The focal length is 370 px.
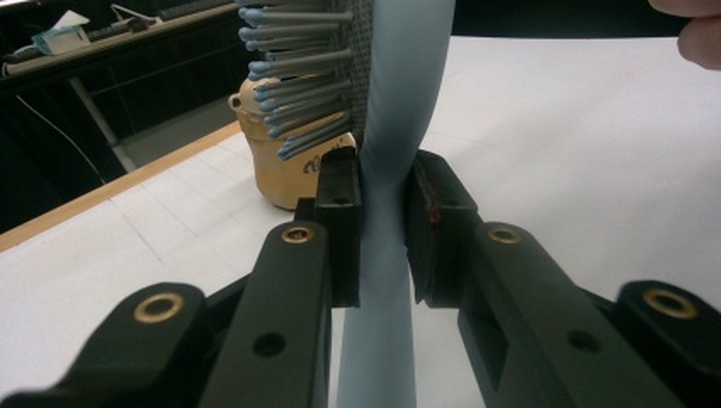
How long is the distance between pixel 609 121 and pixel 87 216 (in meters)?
0.468

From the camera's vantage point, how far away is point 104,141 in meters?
1.417

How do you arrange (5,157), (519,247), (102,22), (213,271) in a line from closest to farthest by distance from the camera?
(519,247) → (213,271) → (5,157) → (102,22)

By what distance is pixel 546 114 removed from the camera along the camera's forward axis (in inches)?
12.84

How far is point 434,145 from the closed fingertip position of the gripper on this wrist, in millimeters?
226

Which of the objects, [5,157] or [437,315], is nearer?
[437,315]

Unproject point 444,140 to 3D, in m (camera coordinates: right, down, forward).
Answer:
(0.073, -0.057, 0.324)

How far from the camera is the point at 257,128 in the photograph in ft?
0.811

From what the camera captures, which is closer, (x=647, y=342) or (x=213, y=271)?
(x=647, y=342)

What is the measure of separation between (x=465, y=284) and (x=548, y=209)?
173 mm

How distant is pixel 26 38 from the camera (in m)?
1.255

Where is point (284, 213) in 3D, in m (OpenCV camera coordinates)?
(-0.059, 0.007, 0.284)

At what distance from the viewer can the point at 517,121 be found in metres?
0.325

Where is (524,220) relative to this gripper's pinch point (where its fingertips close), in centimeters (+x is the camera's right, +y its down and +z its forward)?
(9.5, 1.4, 11.8)

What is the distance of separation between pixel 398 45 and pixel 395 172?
0.104ft

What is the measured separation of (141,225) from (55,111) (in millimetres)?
1388

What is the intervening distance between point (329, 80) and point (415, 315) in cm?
12.5

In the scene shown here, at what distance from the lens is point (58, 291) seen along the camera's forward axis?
26.2 cm

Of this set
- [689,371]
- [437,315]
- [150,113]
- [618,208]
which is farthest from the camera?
[150,113]

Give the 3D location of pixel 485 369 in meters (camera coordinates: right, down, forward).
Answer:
(0.025, 0.033, 0.073)

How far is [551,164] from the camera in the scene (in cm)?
26.6

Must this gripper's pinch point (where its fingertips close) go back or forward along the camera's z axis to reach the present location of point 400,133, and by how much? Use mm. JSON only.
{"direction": "back", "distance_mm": 18}

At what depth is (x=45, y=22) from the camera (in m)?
1.225

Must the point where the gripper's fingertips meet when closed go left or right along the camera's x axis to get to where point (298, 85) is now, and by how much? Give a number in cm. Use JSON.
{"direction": "left", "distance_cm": 2.4}

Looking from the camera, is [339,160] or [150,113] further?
[150,113]

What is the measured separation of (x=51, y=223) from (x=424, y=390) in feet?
1.407

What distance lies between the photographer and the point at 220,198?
0.324 metres
